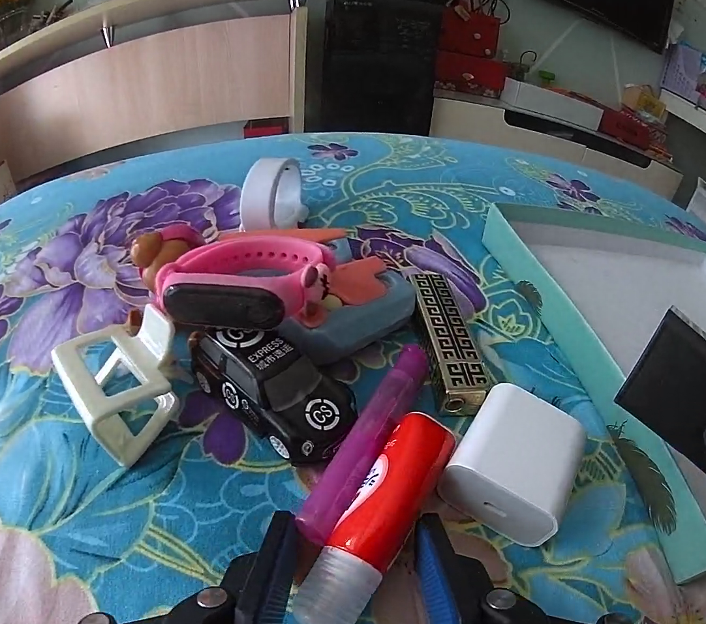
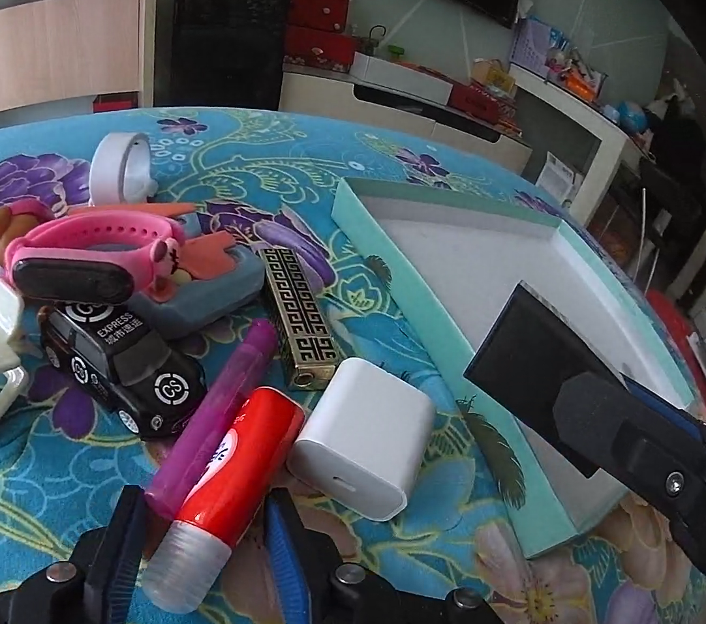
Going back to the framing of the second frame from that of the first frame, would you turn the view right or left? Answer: Right.
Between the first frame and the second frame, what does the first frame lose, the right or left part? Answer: Right.
